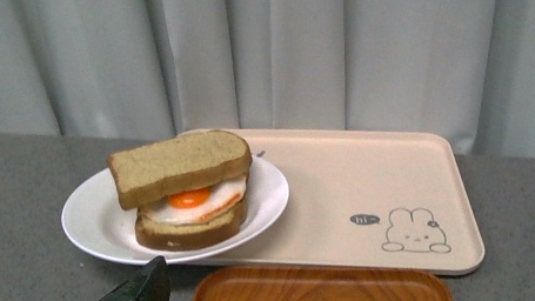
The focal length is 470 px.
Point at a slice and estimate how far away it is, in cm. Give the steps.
Position in the image: (153, 234)
Edges: (135, 234), (244, 220)
Size in pixels = √((244 − 135)² + (234 − 220)²) = 110 px
Physical size ≈ 10.6 cm
Distance from the camera = focal length × physical size / size in pixels = 470 × 10.6 / 110 = 45.3 cm
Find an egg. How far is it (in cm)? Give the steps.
Position in the image: (189, 207)
Edges: (152, 218), (243, 193)
Size in pixels = √((243 − 152)² + (218 − 193)²) = 94 px
Physical size ≈ 9.2 cm
Distance from the camera = focal length × physical size / size in pixels = 470 × 9.2 / 94 = 46.0 cm
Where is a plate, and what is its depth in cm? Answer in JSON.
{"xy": [98, 227], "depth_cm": 46.8}
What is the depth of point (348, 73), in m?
0.615
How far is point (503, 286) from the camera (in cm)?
42.5
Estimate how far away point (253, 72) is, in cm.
62.3
